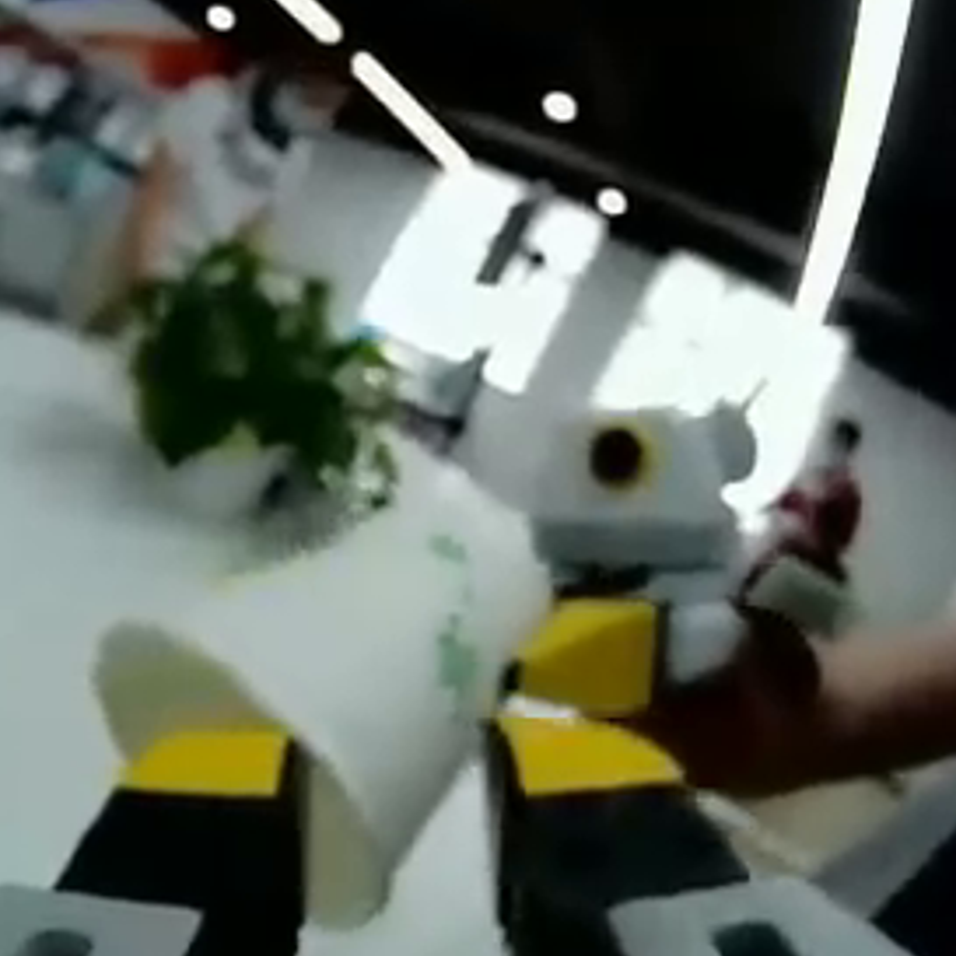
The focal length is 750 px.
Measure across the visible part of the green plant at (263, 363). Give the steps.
Real size: about 30.5 cm
Edge pixels: (139, 342), (391, 386)
Size in the image = sqrt((391 - 139)^2 + (386 - 342)^2) = 256 px
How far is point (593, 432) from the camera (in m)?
0.271
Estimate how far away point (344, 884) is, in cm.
10.2
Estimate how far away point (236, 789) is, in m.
0.087
